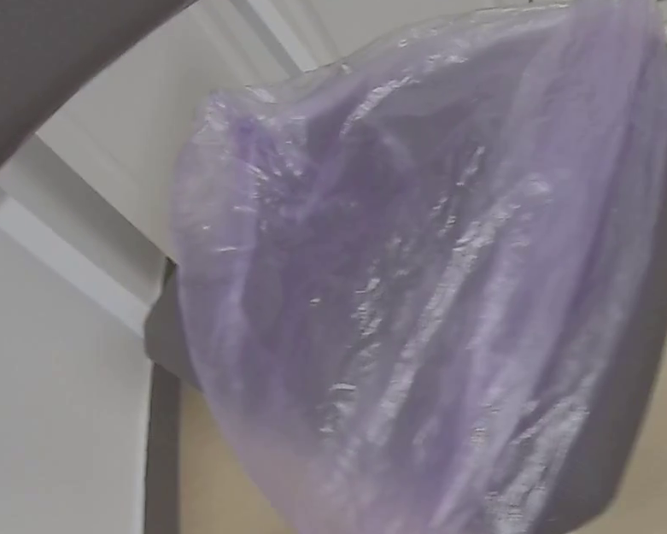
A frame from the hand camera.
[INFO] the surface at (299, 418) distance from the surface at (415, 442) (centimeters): 5.5
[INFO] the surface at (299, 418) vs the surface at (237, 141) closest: surface at (299, 418)
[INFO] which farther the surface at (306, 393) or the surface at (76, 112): surface at (76, 112)
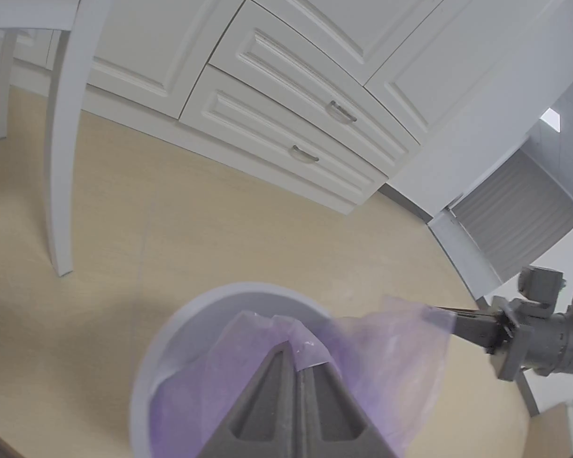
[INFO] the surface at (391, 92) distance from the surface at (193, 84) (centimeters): 58.2
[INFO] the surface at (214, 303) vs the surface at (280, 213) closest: surface at (214, 303)
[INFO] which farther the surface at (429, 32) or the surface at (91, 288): surface at (429, 32)
